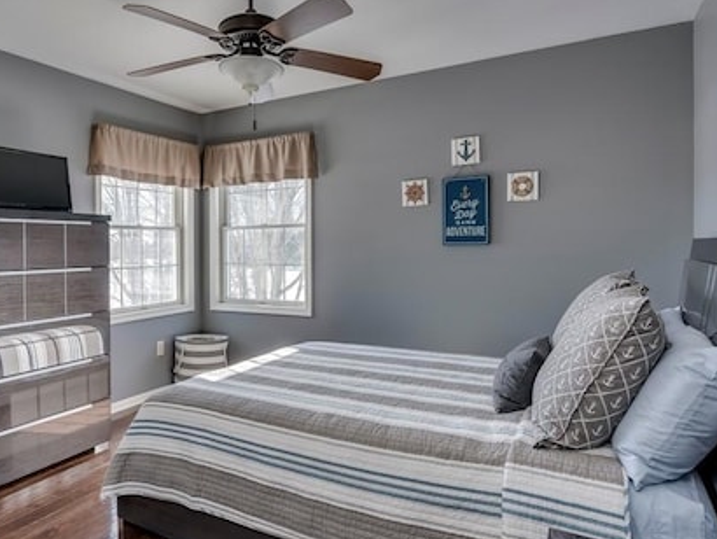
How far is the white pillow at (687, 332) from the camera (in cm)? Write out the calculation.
Endpoints: (663, 309), (700, 348)
Real size ≈ 17.6 cm
Size in the image = sqrt((700 - 663)^2 + (348 - 309)^2) = 54 px
Focal length ≈ 540 px
Depth = focal length * real size / size in the image = 540 * 17.6 / 54 = 176.0 cm
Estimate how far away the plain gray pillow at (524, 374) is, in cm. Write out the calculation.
Endpoints: (530, 338), (502, 413)
Real size ≈ 30.7 cm
Size in the image = sqrt((530 - 502)^2 + (413 - 338)^2) = 80 px
Depth = focal length * real size / size in the image = 540 * 30.7 / 80 = 207.2 cm
